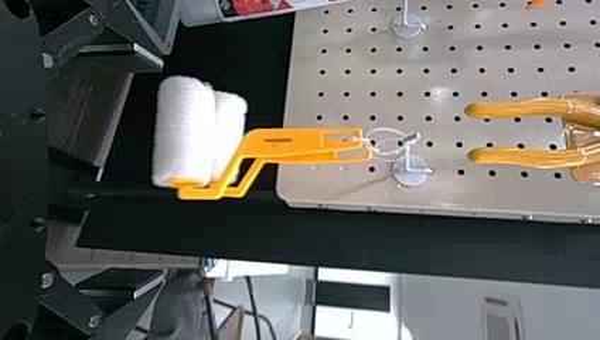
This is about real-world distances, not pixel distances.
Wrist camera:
The segment joining pixel (572, 214) and pixel (545, 173) has a length of 0.042 m.
Between pixel (224, 193) and pixel (275, 201), the one that comes first in depth is pixel (224, 193).
Pixel (460, 247) has a depth from the camera of 0.315 m.
